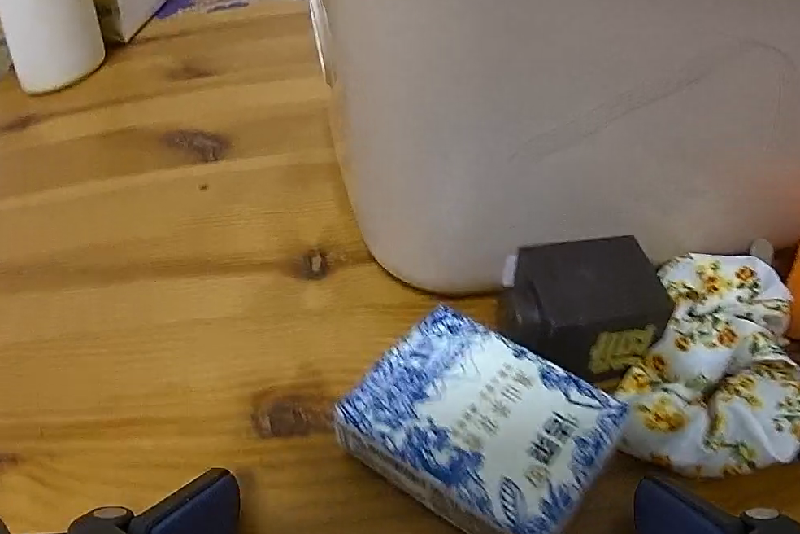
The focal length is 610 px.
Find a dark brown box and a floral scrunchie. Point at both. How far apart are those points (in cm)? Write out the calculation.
Dark brown box: at (586, 300), depth ~ 16.3 cm
Floral scrunchie: at (723, 369), depth ~ 15.9 cm
Gap in the image plane ~ 4.4 cm
Depth gap = 16.3 - 15.9 = 0.4 cm
Total distance = sqrt(gap in the image plane**2 + depth gap**2) = sqrt(4.4**2 + 0.4**2) = 4.4 cm
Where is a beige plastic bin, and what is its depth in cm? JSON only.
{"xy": [602, 108], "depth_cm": 14.1}
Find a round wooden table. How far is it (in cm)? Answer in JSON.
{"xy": [73, 286], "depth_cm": 20.2}
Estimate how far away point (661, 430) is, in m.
0.15
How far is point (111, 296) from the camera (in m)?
0.20
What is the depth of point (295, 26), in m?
0.36
